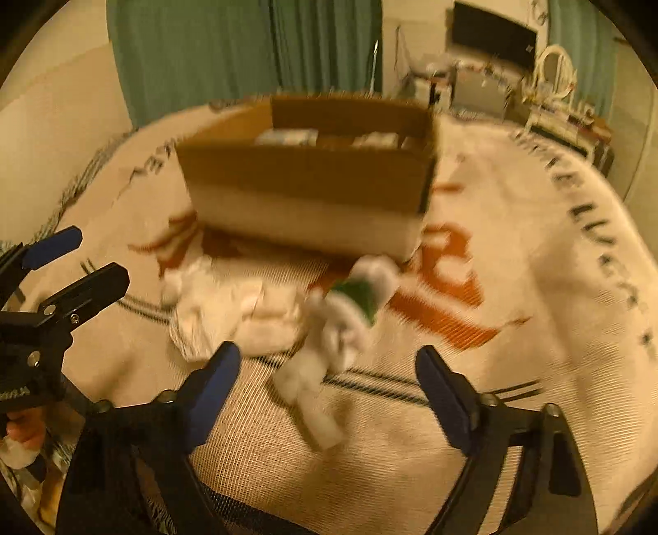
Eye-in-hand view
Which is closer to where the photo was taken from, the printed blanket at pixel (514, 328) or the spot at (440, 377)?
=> the spot at (440, 377)
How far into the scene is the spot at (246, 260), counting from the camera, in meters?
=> 0.226 m
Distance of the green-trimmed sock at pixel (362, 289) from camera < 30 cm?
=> yes
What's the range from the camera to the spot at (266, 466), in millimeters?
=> 121 mm
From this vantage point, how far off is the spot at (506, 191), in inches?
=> 9.8 in
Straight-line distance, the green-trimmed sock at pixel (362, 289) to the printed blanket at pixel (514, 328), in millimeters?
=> 136 mm
